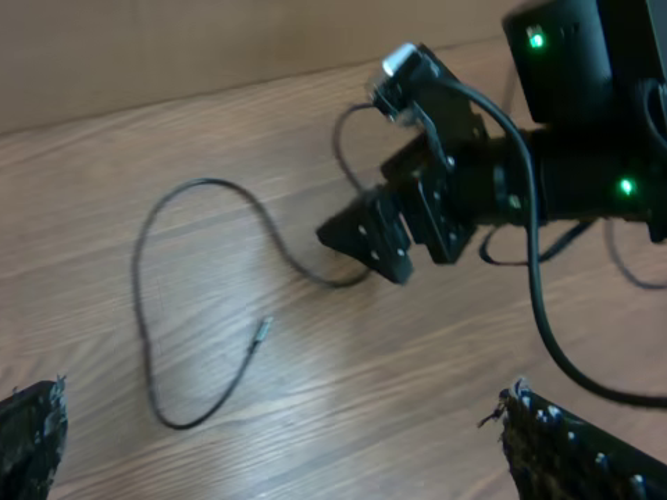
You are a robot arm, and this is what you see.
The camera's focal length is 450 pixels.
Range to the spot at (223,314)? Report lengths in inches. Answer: 19.2 in.
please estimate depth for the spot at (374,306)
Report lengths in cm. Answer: 53.8 cm.
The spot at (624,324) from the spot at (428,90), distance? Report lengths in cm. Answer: 51.2 cm.
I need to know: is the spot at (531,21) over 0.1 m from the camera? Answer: Yep.
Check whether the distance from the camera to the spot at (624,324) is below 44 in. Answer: Yep.
